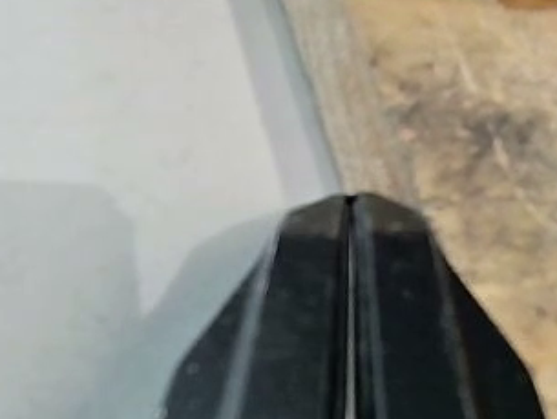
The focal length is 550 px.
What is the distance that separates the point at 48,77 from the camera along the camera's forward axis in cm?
10.9

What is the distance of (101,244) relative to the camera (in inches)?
3.77

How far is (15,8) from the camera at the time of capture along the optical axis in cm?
11.5

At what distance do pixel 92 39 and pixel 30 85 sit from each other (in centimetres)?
1.6

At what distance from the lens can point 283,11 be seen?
0.128 meters

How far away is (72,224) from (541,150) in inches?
3.23

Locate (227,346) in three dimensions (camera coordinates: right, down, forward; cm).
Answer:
(-0.6, 1.7, 6.9)

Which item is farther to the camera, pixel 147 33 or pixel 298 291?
pixel 147 33

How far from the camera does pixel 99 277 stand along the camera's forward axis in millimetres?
93

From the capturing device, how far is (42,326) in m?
0.089

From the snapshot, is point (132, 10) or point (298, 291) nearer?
point (298, 291)

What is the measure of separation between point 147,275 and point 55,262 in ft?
0.047

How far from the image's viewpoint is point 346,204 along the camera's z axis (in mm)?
91

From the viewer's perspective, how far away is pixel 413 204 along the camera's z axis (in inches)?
3.51

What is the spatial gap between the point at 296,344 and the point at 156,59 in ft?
0.240

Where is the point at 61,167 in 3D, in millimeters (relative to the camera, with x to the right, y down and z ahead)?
(-37, -7, 101)

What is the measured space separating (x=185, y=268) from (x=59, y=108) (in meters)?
0.039

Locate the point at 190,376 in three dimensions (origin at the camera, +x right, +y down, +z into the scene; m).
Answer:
(-0.010, 0.020, 0.067)

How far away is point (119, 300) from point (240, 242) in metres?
0.022

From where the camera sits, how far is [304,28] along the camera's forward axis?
4.68 inches
